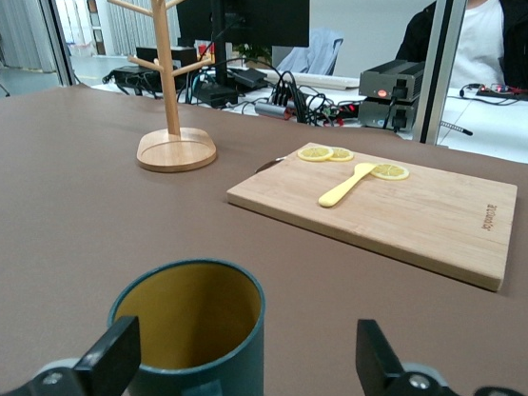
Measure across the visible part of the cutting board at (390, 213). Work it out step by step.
True size ≈ 33.2 cm
Edges: (240, 182), (509, 239)
Apparent size = √((509 − 240)² + (239 − 182)²) = 275 px
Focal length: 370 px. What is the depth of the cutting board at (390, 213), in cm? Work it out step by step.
Distance from the camera = focal length × true size / apparent size = 370 × 33.2 / 275 = 44.7 cm
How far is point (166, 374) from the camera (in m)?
0.159
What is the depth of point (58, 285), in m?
0.354
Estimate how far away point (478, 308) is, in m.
0.325
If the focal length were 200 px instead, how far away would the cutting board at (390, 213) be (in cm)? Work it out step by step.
Distance from the camera = focal length × true size / apparent size = 200 × 33.2 / 275 = 24.1 cm
